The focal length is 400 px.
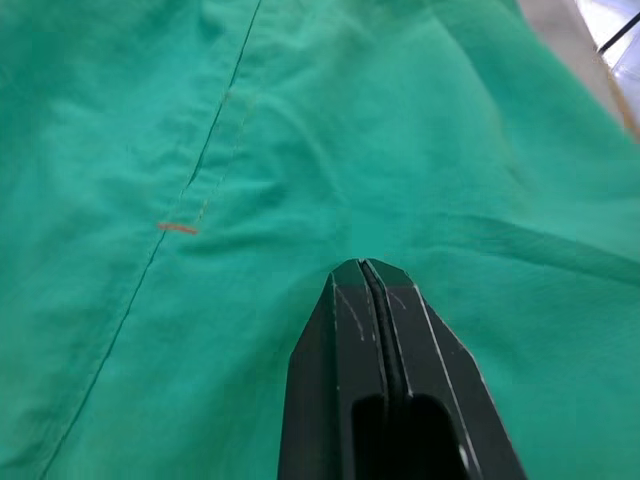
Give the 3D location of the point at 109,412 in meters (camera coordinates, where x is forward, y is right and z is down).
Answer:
(0.076, -0.041, 0.034)

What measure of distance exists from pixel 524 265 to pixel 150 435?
0.300 feet

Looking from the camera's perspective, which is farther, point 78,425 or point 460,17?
point 460,17

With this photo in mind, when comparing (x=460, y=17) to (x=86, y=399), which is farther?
(x=460, y=17)

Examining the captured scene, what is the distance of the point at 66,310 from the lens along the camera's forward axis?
0.269ft

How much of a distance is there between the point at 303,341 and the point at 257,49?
0.10 metres

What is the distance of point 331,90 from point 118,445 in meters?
0.10

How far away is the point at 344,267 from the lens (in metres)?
0.08

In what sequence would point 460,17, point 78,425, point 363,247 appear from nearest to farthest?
point 78,425
point 363,247
point 460,17

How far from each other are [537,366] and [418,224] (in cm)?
4.4

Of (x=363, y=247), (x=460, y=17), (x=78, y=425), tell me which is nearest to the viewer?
(x=78, y=425)

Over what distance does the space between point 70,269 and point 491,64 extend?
14.1 cm

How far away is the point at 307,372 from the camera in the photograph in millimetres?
62

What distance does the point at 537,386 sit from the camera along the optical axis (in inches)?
3.40

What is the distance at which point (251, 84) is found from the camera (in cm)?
11.7

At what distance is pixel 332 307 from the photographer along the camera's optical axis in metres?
0.07

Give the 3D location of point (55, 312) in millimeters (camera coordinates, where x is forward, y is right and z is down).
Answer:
(81, -55, 15)

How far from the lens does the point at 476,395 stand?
0.06 meters

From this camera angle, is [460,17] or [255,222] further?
[460,17]

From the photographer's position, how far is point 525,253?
9.9 cm

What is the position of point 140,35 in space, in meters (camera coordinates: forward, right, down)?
(0.121, -0.056, -0.063)

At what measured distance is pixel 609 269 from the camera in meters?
0.10

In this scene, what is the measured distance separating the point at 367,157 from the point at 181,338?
7.0cm
